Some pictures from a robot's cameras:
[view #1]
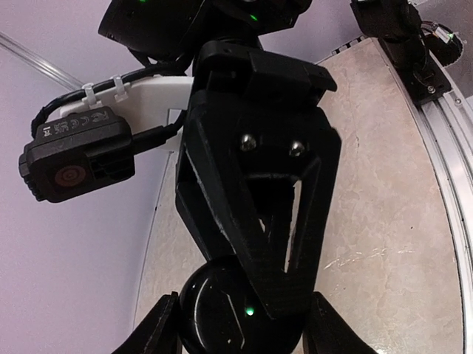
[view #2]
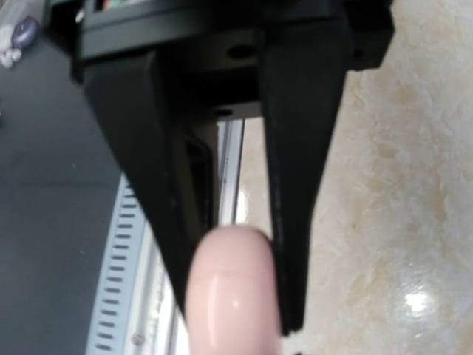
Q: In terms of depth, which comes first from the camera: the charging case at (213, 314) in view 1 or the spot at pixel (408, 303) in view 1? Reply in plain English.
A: The charging case at (213, 314) in view 1 is nearer.
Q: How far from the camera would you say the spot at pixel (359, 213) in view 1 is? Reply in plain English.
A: Roughly 0.324 metres.
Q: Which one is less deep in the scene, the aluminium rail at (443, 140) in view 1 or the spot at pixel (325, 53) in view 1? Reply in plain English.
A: That's the aluminium rail at (443, 140) in view 1.
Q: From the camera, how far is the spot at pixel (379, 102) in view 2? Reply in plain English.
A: That's 0.366 metres.
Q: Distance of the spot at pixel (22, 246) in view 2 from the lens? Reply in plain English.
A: Looks like 0.392 metres.
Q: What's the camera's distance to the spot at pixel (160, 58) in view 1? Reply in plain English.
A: 0.164 metres or so.
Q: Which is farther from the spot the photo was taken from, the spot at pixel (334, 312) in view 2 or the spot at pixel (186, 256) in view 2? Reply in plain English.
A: I think the spot at pixel (334, 312) in view 2.
